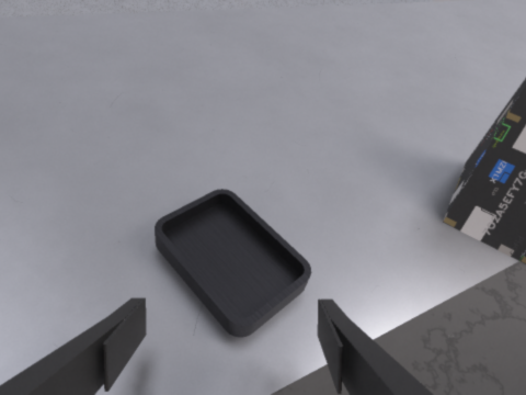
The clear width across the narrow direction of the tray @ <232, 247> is 4.3 cm.
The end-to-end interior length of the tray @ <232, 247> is 6.4 cm.
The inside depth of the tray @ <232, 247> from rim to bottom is 0.8 cm.
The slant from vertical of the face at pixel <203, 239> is 90°.
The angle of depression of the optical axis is 45°.
